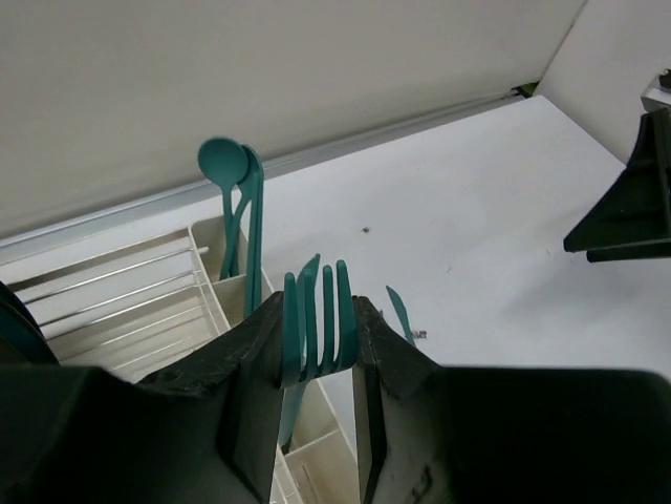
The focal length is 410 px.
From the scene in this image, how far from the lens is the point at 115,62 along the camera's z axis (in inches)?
17.38

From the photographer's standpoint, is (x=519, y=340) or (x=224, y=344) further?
(x=519, y=340)

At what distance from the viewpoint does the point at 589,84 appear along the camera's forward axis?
2.530ft

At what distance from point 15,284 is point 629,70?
3.042 feet

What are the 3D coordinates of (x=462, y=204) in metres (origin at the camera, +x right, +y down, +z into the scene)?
(0.201, -0.081, 0.650)

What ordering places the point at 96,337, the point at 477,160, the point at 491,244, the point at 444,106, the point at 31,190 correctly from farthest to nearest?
the point at 444,106, the point at 477,160, the point at 491,244, the point at 31,190, the point at 96,337

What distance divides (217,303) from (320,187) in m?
0.358

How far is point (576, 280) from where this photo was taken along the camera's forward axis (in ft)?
1.950

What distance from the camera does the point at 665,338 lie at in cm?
55.7

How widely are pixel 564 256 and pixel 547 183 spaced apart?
152mm

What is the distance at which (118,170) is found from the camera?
0.554 m

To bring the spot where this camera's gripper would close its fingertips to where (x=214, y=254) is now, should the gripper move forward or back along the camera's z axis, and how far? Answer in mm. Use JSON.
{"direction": "forward", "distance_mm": 239}

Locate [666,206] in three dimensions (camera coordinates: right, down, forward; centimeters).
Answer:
(24.7, -3.7, 30.4)

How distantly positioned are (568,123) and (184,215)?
2.414 feet

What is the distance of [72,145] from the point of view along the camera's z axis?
49.4 cm

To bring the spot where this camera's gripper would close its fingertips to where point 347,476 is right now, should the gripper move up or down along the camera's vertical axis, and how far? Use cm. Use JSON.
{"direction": "down", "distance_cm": 13.5}

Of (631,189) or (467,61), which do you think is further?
(467,61)

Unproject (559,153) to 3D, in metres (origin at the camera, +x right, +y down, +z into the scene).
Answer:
(0.409, -0.186, 0.746)

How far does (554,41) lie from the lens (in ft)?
2.566

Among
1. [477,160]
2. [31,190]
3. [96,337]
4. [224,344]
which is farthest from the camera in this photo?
[477,160]

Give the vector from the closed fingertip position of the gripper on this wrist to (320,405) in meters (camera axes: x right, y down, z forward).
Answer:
(-0.005, 0.092, 0.148)

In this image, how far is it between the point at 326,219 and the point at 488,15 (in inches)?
16.53

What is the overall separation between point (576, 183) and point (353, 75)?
1.397 ft

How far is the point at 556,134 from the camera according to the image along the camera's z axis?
0.775 m

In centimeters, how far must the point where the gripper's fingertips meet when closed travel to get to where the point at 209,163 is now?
23.6

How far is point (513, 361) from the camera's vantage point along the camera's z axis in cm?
51.3

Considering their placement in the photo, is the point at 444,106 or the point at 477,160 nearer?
the point at 477,160
